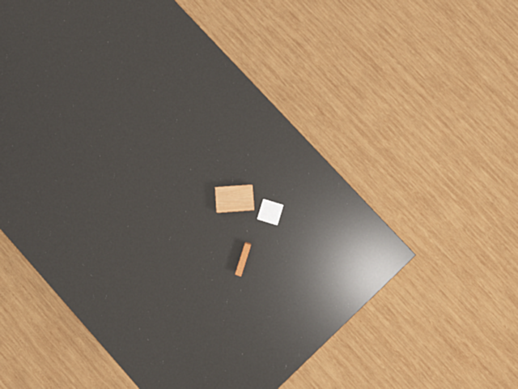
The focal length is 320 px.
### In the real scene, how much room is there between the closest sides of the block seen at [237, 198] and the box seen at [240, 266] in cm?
7.0

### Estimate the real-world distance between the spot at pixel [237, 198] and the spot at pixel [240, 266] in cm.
14.4

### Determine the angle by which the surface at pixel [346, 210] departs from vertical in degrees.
90

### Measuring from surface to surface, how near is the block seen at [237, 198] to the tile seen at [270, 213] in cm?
1.3

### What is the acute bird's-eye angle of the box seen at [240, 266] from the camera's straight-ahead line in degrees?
16

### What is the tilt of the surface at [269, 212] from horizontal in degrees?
0

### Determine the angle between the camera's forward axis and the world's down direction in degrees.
4

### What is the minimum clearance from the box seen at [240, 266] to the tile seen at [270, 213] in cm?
5.7

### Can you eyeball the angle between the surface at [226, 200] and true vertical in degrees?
90

